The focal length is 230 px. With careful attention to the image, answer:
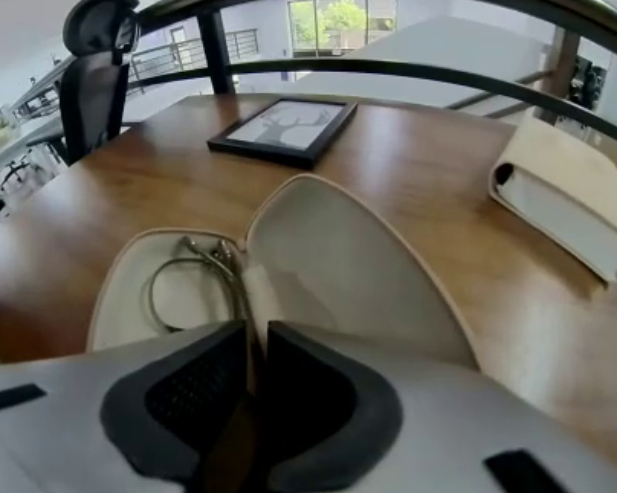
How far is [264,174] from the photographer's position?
22.6cm

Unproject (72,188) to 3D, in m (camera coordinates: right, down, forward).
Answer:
(-0.343, -0.072, 0.224)

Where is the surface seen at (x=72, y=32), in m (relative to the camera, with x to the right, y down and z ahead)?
(-0.460, -0.418, 0.184)

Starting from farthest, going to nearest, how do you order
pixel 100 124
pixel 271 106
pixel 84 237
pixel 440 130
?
pixel 100 124
pixel 271 106
pixel 440 130
pixel 84 237

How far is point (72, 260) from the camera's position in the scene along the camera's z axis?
0.150m

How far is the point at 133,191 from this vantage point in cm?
21.3

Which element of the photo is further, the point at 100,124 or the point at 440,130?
the point at 100,124

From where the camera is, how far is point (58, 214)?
18.9 centimetres

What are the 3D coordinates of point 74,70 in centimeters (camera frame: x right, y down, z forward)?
(-41.8, -30.8, 20.6)

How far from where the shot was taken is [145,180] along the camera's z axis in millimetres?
227

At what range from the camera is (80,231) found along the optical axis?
0.173 m

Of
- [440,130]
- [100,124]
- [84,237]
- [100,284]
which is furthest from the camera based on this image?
[100,124]

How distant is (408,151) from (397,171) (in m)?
0.048

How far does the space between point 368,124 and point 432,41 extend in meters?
1.738

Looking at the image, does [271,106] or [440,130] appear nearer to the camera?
[440,130]

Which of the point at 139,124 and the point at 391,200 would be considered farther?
the point at 139,124

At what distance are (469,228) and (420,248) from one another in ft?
0.177

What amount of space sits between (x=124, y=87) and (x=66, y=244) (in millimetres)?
718

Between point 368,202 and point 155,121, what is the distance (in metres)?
0.466

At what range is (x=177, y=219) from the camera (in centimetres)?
18.7

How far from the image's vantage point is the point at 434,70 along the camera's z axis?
363mm

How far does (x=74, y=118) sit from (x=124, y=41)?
271mm

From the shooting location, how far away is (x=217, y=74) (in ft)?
1.577
